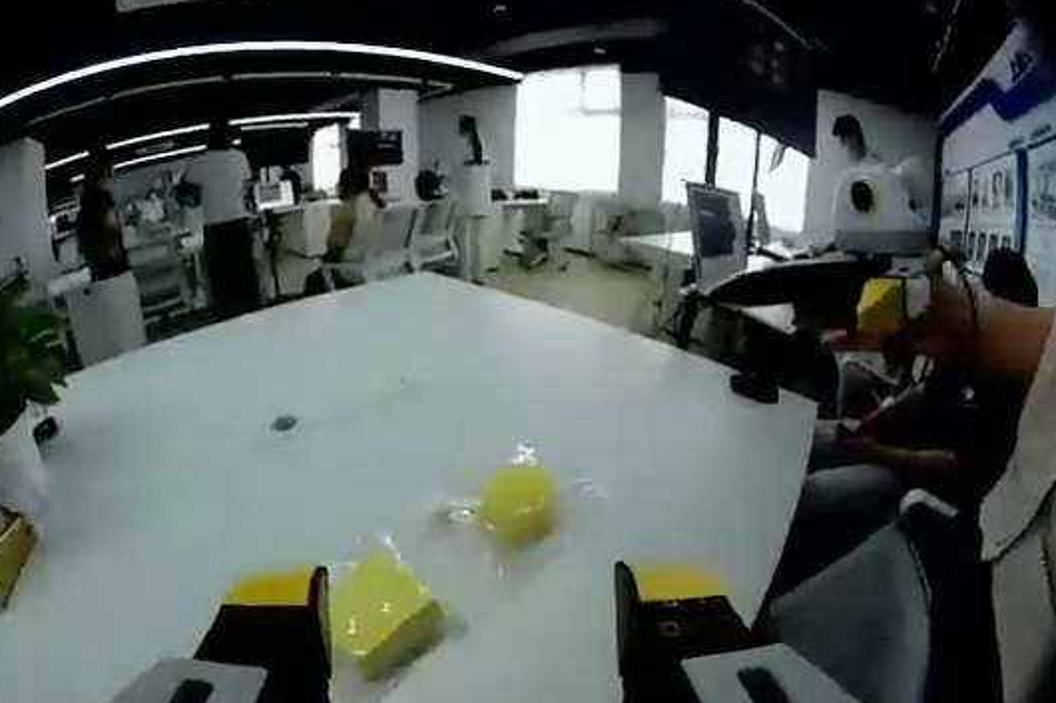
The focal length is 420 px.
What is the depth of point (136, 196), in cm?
399.4
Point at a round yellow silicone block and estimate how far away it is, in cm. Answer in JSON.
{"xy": [519, 496], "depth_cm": 39.6}
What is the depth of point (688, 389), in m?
0.66
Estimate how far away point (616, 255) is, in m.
4.67
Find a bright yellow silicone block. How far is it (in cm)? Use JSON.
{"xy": [387, 620], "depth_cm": 26.5}
